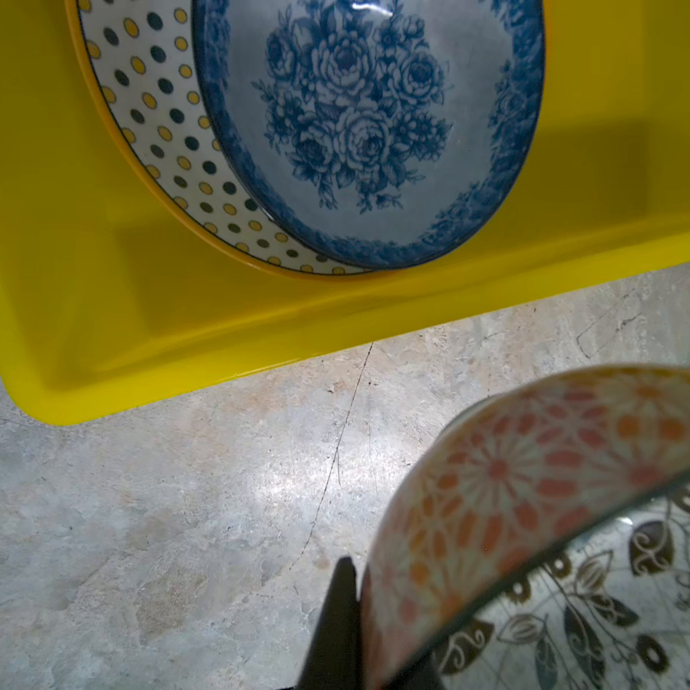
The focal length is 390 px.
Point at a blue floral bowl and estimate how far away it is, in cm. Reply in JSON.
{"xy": [376, 111], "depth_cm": 16.7}
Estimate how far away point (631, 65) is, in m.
0.242
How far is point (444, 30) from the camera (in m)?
0.152
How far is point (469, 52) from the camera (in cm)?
15.2
